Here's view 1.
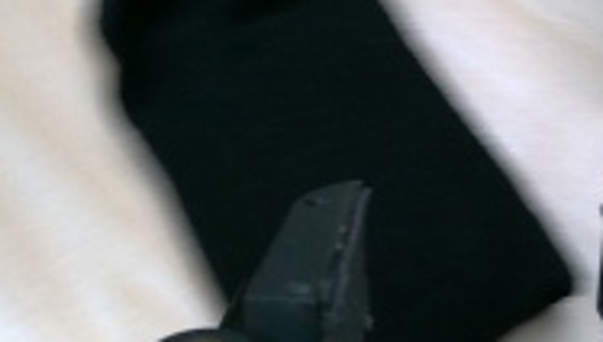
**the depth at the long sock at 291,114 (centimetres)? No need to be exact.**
Seen from the camera, the long sock at 291,114 lies at a depth of 18 cm.

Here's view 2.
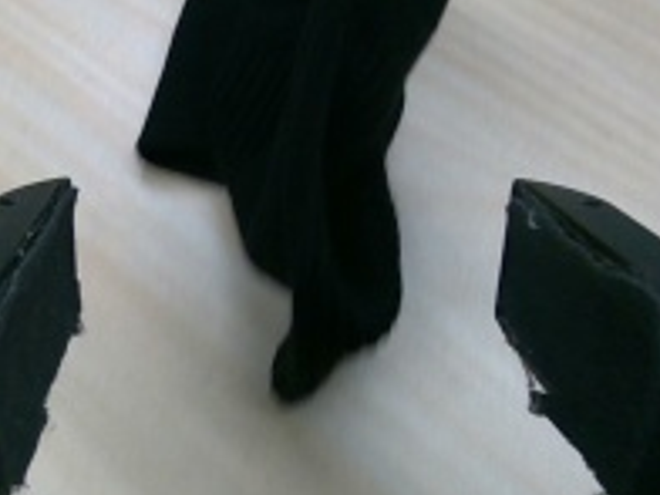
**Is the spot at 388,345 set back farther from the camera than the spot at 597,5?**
No

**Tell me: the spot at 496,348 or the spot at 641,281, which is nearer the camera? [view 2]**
Of the spot at 496,348 and the spot at 641,281, the shallower in depth is the spot at 641,281.

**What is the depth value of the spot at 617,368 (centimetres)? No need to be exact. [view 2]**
The spot at 617,368 is at a depth of 8 cm.

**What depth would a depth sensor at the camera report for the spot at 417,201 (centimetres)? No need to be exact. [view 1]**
The depth of the spot at 417,201 is 16 cm.

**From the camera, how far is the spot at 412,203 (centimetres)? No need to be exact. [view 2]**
Measured from the camera, the spot at 412,203 is 19 cm away.

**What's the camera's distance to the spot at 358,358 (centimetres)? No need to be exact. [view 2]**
The spot at 358,358 appears at a camera distance of 17 cm.

